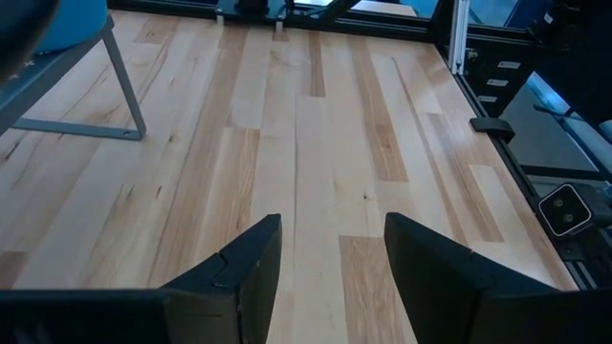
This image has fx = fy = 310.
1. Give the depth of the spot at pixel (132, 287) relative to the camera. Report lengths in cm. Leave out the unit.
25.1
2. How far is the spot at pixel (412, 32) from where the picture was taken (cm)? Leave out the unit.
59.7
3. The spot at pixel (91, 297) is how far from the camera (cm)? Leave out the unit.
3.5
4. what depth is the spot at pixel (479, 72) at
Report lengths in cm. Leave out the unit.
64.0
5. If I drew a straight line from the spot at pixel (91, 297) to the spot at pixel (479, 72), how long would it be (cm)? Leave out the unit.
75.1
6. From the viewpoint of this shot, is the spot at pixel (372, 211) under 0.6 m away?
Yep
